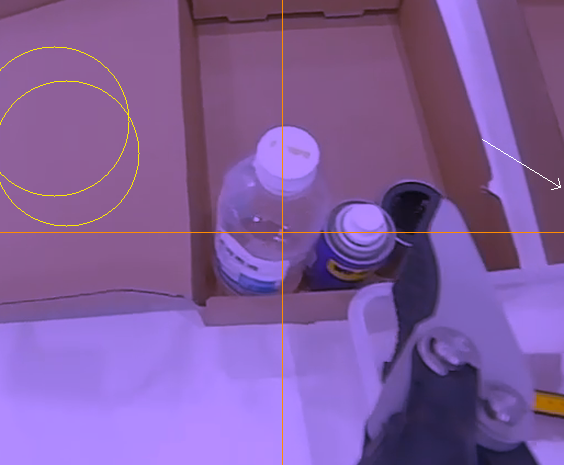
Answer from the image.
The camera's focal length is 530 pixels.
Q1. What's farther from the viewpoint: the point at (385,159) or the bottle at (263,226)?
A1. The point at (385,159)

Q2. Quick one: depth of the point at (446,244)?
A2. 0.116 meters

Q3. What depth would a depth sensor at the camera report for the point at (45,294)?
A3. 0.353 meters

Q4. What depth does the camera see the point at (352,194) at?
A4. 0.455 meters

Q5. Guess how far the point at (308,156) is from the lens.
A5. 0.257 meters

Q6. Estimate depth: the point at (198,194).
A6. 0.401 meters

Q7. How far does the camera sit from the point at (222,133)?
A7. 0.465 meters

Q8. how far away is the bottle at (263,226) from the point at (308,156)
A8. 0.054 meters

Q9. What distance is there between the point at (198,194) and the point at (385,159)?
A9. 0.169 meters

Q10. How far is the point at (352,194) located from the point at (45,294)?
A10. 0.257 meters

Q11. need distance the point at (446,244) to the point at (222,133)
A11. 0.370 meters

